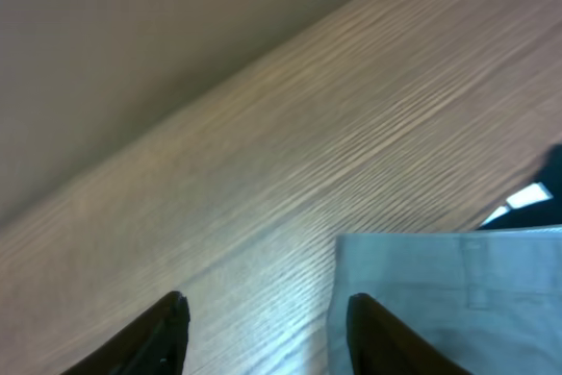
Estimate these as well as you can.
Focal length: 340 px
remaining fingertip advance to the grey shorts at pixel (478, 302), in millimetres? 110 millimetres
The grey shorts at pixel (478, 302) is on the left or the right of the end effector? right
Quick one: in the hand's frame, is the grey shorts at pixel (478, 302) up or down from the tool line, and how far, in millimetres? down 102 millimetres
